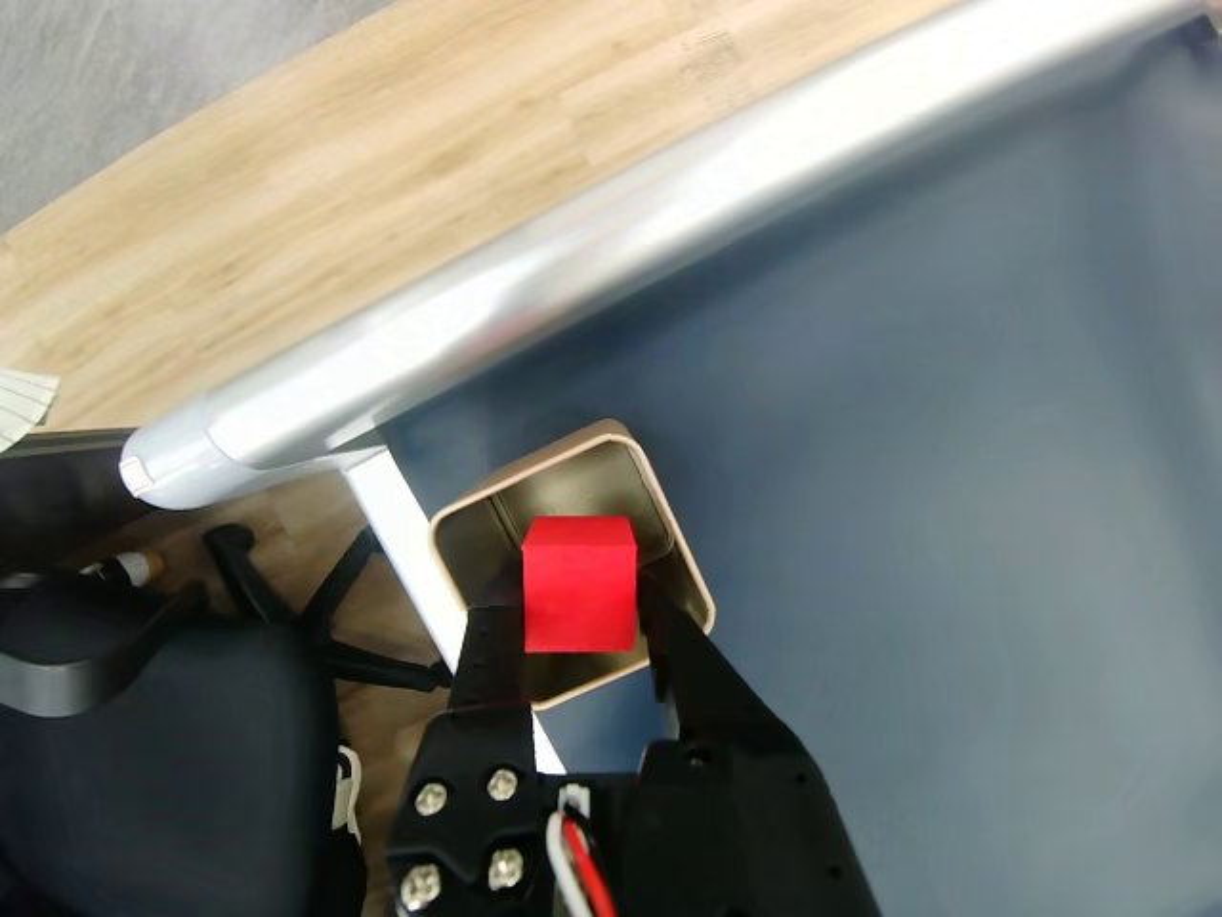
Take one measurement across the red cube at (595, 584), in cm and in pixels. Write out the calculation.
Physical span ≈ 3.3 cm
Edges: (524, 584), (636, 584)
Span in the image = 636 - 524 = 112 px
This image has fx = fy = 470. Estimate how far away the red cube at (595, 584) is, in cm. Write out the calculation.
Distance = focal length * physical span / span in the image = 470 * 3.3 / 112 = 13.8 cm
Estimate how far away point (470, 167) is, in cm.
87.7
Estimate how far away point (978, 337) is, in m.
0.20
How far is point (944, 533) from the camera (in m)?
0.21
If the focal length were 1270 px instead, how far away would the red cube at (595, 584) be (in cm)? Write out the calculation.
Distance = focal length * physical span / span in the image = 1270 * 3.3 / 112 = 37.4 cm
